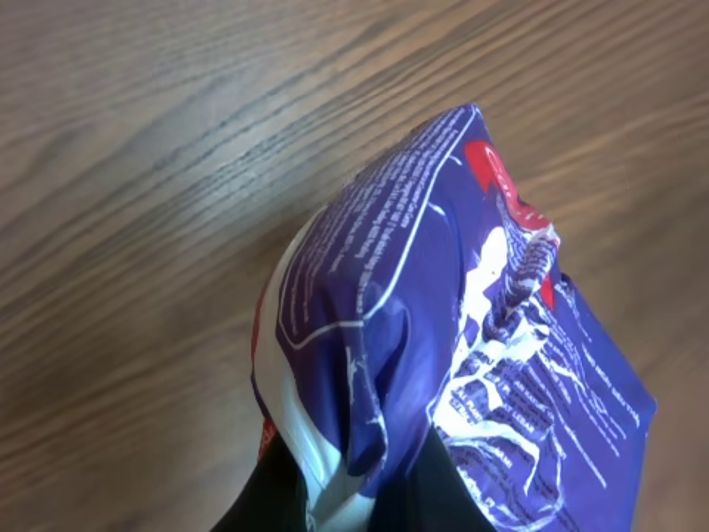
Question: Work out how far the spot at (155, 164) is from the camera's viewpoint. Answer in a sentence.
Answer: Relative to the camera, the spot at (155, 164) sits at a depth of 0.246 m.

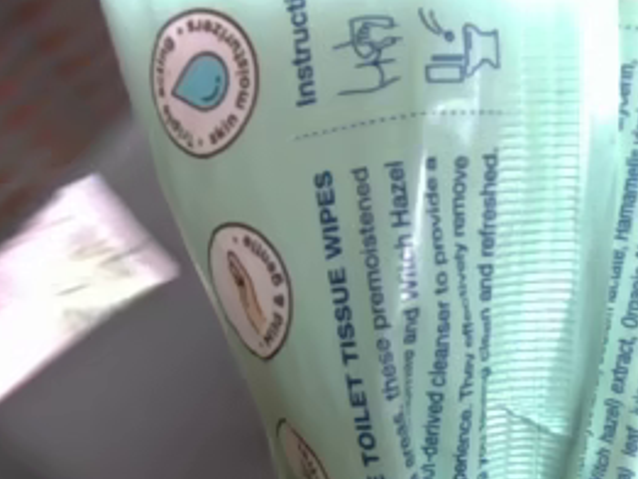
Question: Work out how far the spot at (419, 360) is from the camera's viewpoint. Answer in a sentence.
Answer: Relative to the camera, the spot at (419, 360) sits at a depth of 0.073 m.

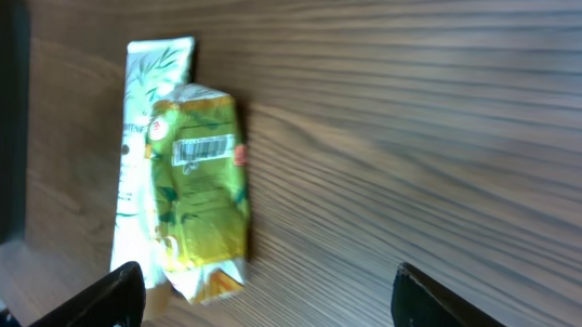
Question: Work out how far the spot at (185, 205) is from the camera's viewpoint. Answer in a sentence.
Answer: Relative to the camera, the spot at (185, 205) sits at a depth of 0.215 m.

